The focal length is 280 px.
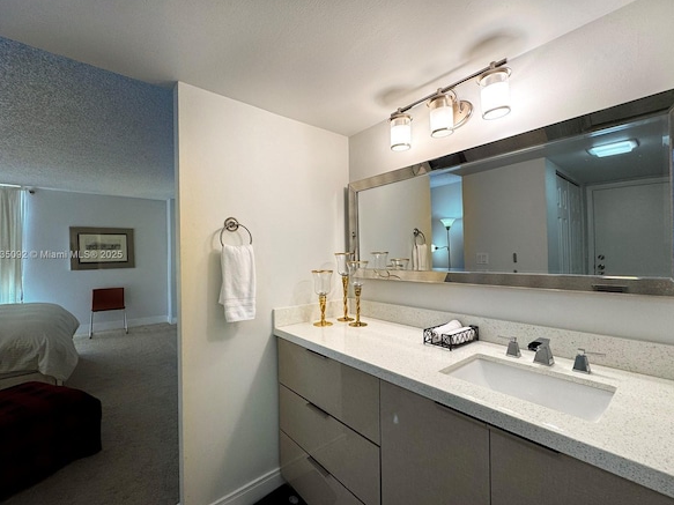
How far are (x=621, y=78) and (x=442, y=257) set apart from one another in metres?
0.93

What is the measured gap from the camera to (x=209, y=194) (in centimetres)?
143

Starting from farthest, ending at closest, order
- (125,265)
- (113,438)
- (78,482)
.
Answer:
(125,265) → (113,438) → (78,482)

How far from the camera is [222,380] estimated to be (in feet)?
4.81

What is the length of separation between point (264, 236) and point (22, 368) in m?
1.12

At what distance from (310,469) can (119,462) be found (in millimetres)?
1353

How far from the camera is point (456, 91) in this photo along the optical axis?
1.40 m

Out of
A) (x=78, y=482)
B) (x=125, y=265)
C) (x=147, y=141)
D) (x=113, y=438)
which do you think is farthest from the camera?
(x=125, y=265)

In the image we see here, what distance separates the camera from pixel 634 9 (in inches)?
36.8

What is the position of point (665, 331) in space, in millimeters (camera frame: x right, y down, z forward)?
(1074, 256, 888)

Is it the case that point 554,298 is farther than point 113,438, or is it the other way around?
point 113,438

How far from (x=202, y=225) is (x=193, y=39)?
0.76 meters

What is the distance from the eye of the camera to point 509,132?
1.23 metres

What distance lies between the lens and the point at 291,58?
1213 mm

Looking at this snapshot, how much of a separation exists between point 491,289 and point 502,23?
1.06 m

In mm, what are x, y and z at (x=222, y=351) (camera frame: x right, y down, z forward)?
(-588, 513, 1468)

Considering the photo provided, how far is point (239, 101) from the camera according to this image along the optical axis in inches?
60.6

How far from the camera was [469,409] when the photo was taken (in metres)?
0.79

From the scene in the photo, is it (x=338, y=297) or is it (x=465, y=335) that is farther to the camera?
(x=338, y=297)

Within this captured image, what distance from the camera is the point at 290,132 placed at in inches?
68.8

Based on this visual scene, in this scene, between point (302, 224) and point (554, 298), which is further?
point (302, 224)

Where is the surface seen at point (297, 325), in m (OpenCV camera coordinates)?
(-0.23, 0.44, 1.70)

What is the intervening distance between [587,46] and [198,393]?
2.20 meters
